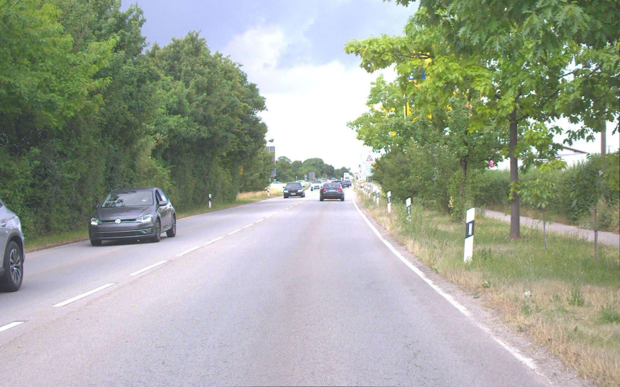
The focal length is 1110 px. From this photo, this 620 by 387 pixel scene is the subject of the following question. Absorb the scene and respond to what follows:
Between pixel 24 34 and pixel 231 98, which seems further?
pixel 231 98

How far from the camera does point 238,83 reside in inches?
2571

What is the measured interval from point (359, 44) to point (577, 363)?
54.6 feet

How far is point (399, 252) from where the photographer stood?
22287 mm

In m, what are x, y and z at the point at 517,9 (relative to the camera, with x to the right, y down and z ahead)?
(2.77, -2.37, 14.66)

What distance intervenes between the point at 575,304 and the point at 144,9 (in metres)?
30.4

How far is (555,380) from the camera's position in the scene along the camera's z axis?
8.18 metres

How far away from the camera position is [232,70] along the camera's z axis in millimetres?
61397

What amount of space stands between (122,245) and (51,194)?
20.6 ft

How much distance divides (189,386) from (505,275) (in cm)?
791

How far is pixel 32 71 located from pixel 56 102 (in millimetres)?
1135

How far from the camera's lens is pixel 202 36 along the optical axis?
6010cm

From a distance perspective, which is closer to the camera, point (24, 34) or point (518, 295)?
point (518, 295)

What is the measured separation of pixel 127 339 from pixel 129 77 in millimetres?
26108

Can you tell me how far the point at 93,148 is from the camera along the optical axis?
34.3m

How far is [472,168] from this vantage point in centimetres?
3390

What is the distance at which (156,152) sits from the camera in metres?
46.8

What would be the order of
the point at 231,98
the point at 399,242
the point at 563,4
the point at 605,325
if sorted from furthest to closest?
the point at 231,98
the point at 399,242
the point at 563,4
the point at 605,325

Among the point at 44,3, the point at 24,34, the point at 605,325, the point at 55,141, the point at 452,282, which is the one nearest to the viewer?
the point at 605,325

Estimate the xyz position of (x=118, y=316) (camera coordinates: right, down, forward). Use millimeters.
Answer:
(-2038, 1354, 11909)

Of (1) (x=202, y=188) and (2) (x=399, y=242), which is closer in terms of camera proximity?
(2) (x=399, y=242)

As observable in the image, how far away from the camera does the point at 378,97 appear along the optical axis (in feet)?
189

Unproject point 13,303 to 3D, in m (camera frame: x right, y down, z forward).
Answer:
(-3.58, 1.38, 13.43)
